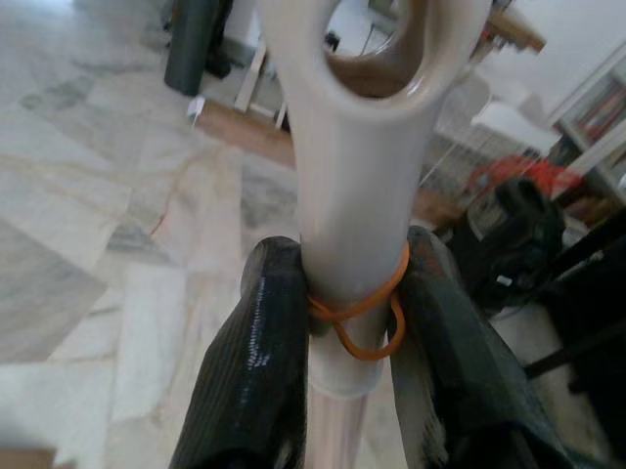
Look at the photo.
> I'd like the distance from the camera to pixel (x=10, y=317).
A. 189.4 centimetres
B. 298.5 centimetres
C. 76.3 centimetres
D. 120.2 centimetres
C
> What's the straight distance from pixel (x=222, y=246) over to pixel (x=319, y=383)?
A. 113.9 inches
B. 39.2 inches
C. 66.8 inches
B
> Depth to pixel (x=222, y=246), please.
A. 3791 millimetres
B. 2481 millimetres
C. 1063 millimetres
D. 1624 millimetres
C
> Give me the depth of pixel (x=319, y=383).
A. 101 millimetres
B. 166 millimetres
A
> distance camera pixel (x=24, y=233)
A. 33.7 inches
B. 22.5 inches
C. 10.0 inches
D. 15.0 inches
A
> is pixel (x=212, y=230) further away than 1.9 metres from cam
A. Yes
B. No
B
